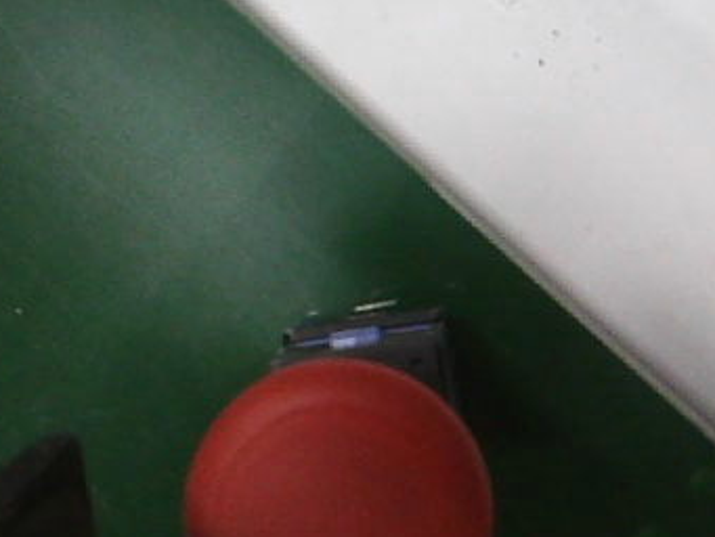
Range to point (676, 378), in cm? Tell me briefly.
The camera sees point (676, 378) at a depth of 25.1 cm.
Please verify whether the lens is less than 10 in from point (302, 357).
Yes
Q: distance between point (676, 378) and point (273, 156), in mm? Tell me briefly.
The distance from point (676, 378) to point (273, 156) is 118 mm.
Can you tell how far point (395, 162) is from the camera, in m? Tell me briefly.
From the viewpoint of this photo, point (395, 162) is 0.197 m away.
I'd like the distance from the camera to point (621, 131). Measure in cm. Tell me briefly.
The distance between the lens and point (621, 131) is 25.3 cm.
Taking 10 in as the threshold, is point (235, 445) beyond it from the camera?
No
